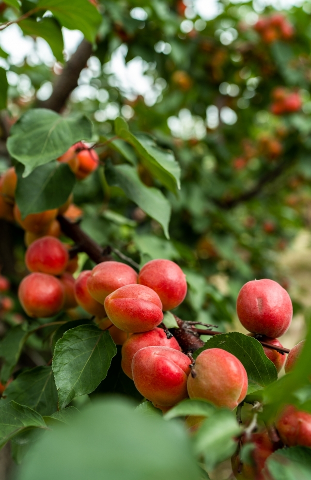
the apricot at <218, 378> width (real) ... 4.1 centimeters
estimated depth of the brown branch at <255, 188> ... 113.2 centimeters
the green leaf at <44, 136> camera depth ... 54.1 centimeters
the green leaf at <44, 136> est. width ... 8.3 centimeters
